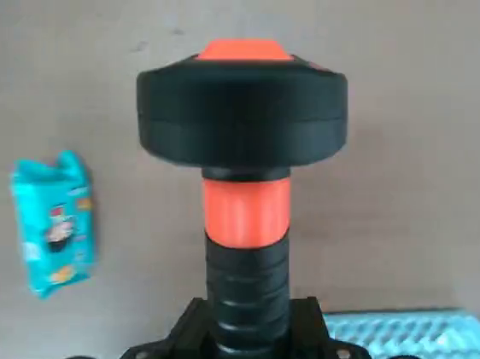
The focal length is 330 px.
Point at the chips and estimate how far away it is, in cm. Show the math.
Pixel: (54, 222)
Edges: (47, 164), (68, 283)
Size in the image = sqrt((68 - 47)^2 + (283 - 164)^2) = 121 px
Physical size: about 11.3 cm
Depth = focal length * physical size / size in the image = 330 * 11.3 / 121 = 30.8 cm
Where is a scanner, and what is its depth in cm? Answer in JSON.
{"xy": [243, 112], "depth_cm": 7.1}
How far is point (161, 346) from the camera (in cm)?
10.4
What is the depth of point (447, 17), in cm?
29.1
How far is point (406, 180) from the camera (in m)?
0.34
